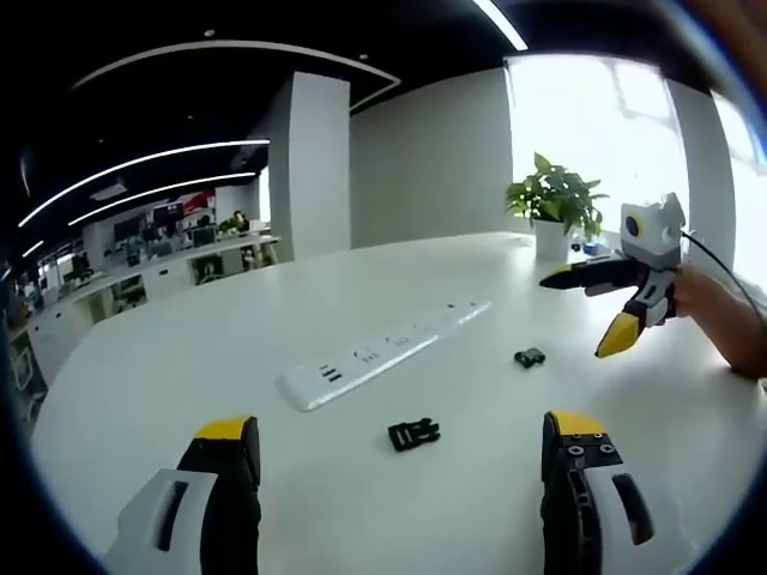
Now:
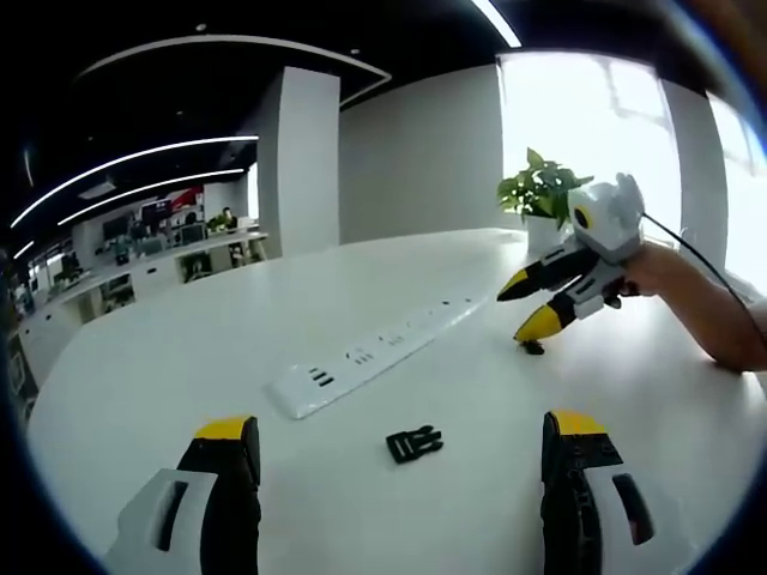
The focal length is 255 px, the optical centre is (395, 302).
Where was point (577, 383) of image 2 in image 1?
[573, 383]
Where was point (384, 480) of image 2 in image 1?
[384, 471]
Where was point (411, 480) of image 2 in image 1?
[410, 471]
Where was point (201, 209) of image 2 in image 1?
[213, 211]
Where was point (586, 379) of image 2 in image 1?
[583, 379]
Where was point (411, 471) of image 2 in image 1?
[410, 461]
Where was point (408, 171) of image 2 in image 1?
[418, 176]
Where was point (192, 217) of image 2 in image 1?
[205, 219]
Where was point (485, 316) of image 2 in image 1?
[491, 319]
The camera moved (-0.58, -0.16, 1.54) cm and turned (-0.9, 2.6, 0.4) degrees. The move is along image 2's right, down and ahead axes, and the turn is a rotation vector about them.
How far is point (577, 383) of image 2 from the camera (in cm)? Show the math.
Same point in image 1: (573, 383)
Lens distortion: too large to triangulate
Estimated depth ≈ 17.5 cm
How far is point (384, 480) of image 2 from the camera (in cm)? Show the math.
Same point in image 1: (384, 471)
Lens distortion: too large to triangulate
Estimated depth ≈ 11.5 cm
